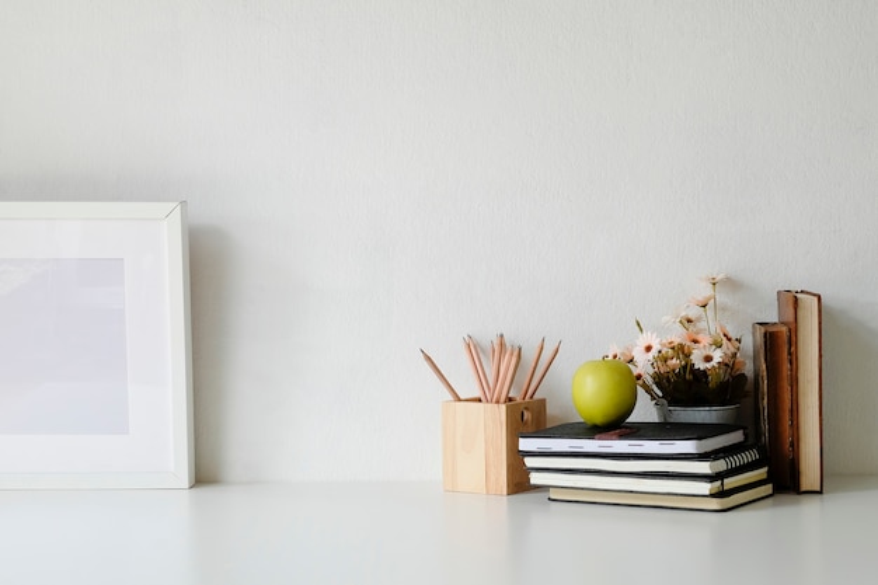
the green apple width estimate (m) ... 0.07
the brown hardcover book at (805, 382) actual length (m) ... 0.20
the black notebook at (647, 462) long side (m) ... 0.23
